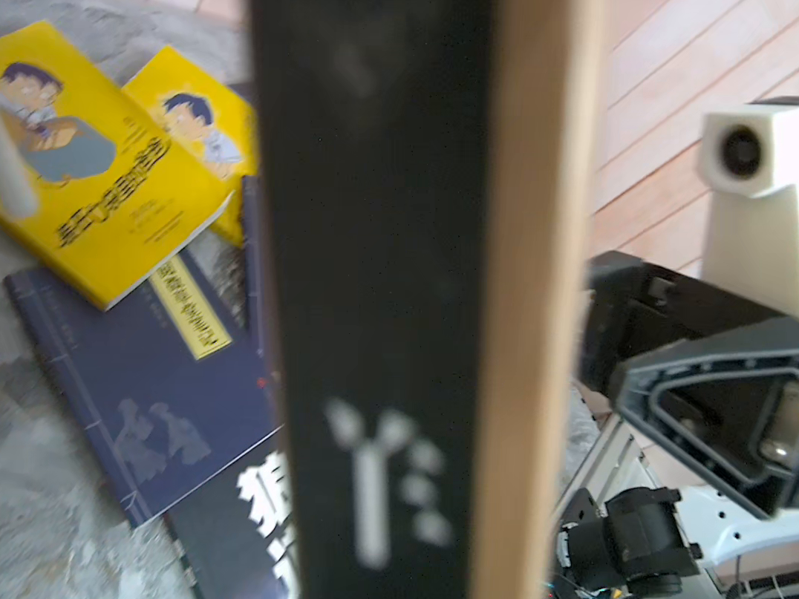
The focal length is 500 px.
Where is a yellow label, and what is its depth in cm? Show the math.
Pixel: (194, 316)
Edges: (161, 265), (215, 351)
Apparent size = √((215 − 161)² + (351 − 265)²) = 102 px
Real size ≈ 8.3 cm
Distance from the camera = focal length × real size / apparent size = 500 × 8.3 / 102 = 40.7 cm
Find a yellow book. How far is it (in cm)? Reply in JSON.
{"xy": [129, 196], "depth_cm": 40.6}
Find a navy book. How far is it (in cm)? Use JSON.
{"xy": [154, 366], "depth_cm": 36.7}
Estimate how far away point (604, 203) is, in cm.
81.4
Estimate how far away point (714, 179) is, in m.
0.21
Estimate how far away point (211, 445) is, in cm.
35.6
